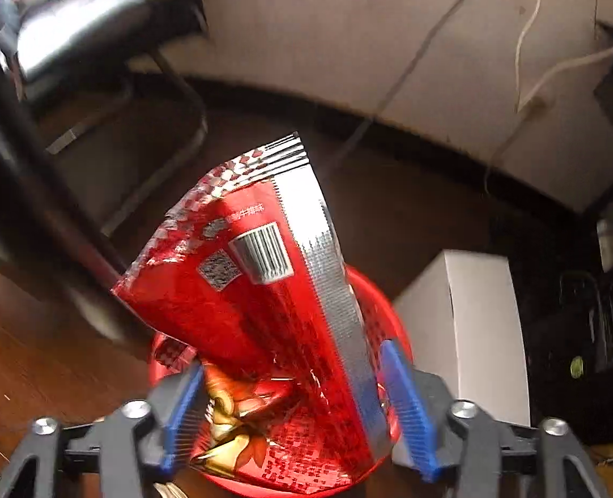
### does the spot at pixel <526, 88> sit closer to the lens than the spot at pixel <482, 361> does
no

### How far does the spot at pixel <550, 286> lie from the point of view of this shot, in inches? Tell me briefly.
Around 33.2 in.

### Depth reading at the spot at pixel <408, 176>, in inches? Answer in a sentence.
It's roughly 37.0 in from the lens.

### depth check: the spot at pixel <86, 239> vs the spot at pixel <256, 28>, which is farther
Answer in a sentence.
The spot at pixel <256, 28> is more distant.

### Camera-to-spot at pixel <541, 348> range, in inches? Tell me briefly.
Around 28.9 in.

